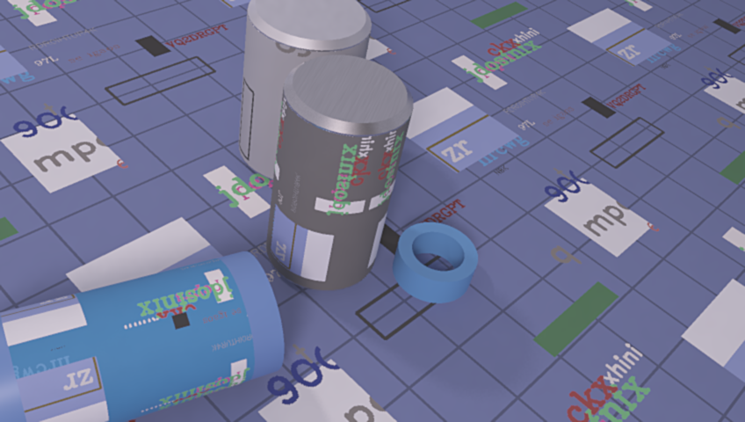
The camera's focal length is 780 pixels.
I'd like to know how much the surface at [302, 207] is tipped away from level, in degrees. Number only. 90
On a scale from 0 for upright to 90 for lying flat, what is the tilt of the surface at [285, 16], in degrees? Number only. 90
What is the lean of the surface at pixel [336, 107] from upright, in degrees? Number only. 90
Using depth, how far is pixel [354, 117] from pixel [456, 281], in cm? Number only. 12.8
